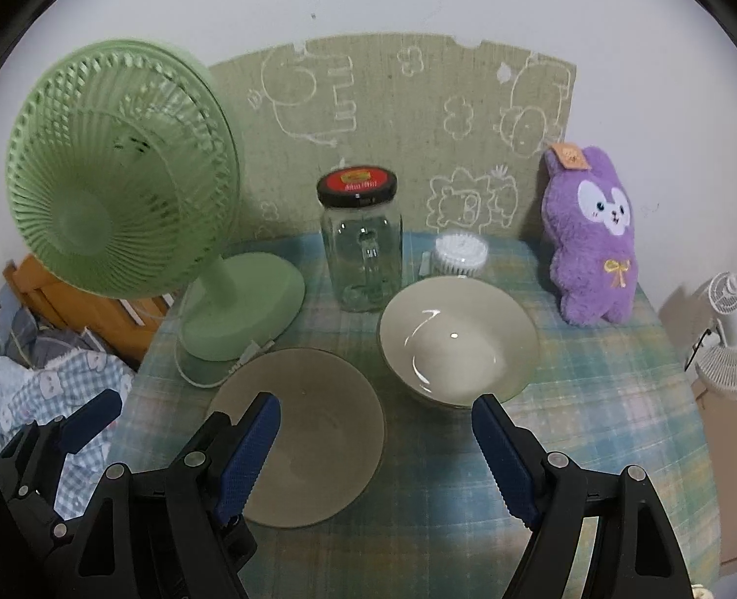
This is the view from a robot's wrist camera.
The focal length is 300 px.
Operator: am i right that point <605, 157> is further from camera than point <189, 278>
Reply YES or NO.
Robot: YES
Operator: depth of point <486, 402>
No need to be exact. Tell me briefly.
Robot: 0.10 m from the camera.
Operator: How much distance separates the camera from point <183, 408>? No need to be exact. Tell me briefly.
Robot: Roughly 0.25 m from the viewpoint.
